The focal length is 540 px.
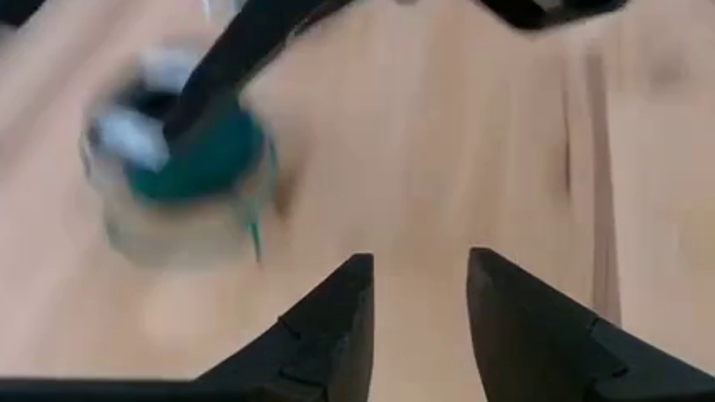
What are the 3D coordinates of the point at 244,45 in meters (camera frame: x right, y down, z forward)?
(-0.026, -0.035, 0.122)

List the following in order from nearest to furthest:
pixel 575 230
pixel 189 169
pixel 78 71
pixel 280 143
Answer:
pixel 575 230 < pixel 189 169 < pixel 280 143 < pixel 78 71

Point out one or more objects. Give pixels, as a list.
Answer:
- teal-green cord (184, 169)

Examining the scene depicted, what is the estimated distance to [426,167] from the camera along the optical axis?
0.236 metres

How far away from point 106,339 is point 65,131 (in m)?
0.127

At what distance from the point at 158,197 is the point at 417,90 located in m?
0.132

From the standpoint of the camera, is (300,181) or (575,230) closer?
(575,230)

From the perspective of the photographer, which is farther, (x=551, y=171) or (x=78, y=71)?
(x=78, y=71)

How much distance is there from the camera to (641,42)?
0.865 ft

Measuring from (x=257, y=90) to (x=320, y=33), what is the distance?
52mm

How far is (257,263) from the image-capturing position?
219 mm

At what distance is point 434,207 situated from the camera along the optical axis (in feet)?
0.732

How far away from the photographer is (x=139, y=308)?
0.213 m

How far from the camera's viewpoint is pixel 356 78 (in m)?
0.275

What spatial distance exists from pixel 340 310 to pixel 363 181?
0.162 meters

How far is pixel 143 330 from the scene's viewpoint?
20.7 cm

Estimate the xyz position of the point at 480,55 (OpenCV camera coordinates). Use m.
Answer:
(0.064, -0.075, 0.272)

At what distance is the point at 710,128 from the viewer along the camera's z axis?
0.749 ft
